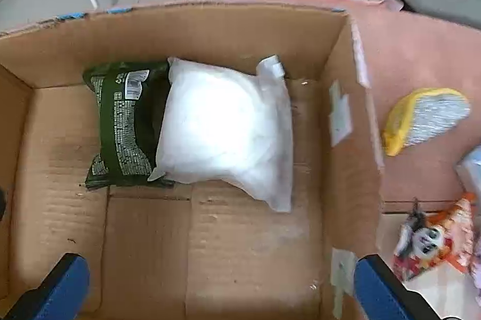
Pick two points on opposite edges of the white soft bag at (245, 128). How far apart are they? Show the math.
True size ≈ 10.2 cm
Edges: (164, 115), (293, 136)
Size in pixels = √((293 - 164)² + (136 - 115)²) = 131 px
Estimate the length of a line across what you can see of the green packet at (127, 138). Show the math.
True size ≈ 11.0 cm
Edges: (126, 62), (128, 186)
Size in pixels = √((128 - 126)² + (186 - 62)²) = 124 px
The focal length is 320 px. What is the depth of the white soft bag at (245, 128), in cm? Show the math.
Depth = focal length × true size / size in pixels = 320 × 10.2 / 131 = 24.9 cm
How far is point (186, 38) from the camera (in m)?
0.243
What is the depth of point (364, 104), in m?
0.186
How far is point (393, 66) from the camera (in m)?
0.300
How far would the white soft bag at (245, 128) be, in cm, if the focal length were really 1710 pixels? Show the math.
Depth = focal length × true size / size in pixels = 1710 × 10.2 / 131 = 133.1 cm
